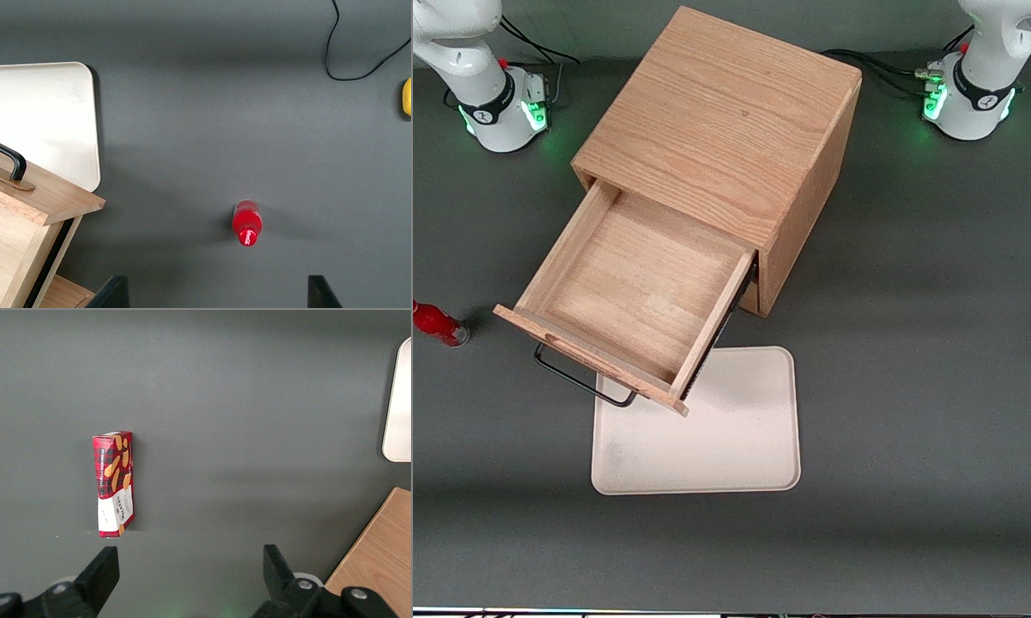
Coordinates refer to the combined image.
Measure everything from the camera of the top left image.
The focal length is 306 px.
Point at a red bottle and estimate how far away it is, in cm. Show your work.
Position in the image: (246, 223)
Edges: (232, 223), (262, 223)
Size in pixels = 262 - 232 = 30 px
True size: about 5.0 cm
Distance from the camera = focal length * true size / size in pixels = 306 * 5.0 / 30 = 51.0 cm
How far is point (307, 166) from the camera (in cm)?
62.7
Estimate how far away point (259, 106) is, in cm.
61.7
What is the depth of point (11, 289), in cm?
37.4
